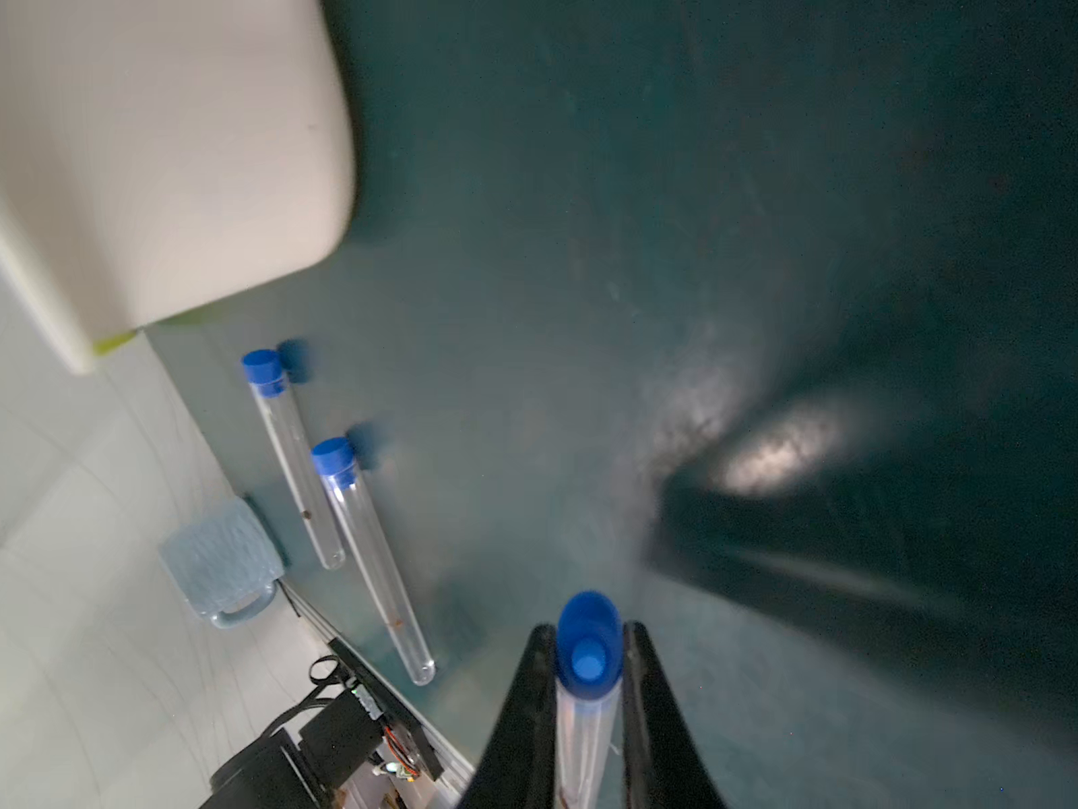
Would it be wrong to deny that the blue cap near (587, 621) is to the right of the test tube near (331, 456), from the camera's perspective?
yes
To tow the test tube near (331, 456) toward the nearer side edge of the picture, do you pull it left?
yes
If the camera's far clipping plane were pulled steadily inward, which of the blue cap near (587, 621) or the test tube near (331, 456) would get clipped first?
the test tube
